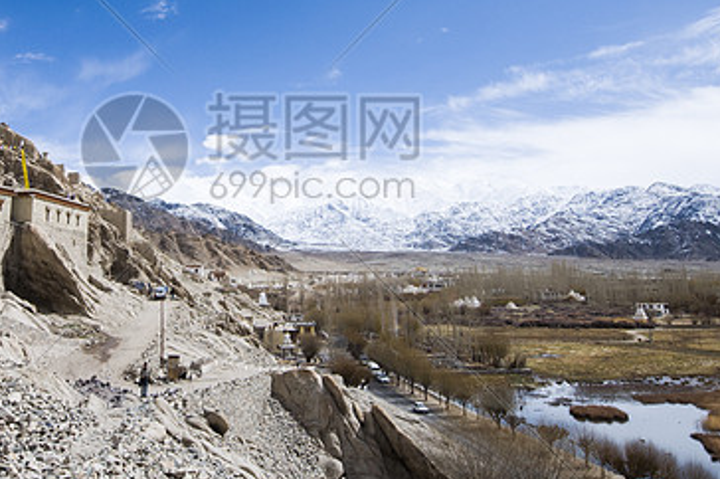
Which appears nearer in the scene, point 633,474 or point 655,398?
point 633,474

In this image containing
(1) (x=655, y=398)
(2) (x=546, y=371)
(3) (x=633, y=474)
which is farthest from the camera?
(2) (x=546, y=371)

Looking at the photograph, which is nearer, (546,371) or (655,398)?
(655,398)

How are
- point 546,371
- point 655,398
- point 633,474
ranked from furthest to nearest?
1. point 546,371
2. point 655,398
3. point 633,474

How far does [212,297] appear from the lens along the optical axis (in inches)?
2579

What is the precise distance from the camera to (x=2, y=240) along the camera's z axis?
116 ft

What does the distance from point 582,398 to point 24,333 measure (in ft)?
171

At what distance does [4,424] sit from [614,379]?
70.0 meters

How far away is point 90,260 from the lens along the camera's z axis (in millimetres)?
46978

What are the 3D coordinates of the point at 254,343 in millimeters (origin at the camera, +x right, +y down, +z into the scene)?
(-9084, 8005, 53132)

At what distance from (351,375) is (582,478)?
19.4 metres

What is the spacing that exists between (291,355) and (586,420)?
928 inches

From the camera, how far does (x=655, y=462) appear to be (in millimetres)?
38415

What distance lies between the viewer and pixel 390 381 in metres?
60.5

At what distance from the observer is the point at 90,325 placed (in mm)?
35994

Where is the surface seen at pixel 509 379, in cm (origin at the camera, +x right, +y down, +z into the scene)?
(1325, 1268, 6854)

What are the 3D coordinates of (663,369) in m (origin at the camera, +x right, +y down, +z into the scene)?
(32.78, 13.57, 83.50)

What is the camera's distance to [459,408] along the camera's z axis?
5154 cm

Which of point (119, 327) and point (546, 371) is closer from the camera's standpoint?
point (119, 327)

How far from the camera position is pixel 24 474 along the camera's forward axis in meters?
13.4

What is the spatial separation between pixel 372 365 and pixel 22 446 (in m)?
53.1

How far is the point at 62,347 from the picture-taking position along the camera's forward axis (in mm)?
30939

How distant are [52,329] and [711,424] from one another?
1920 inches
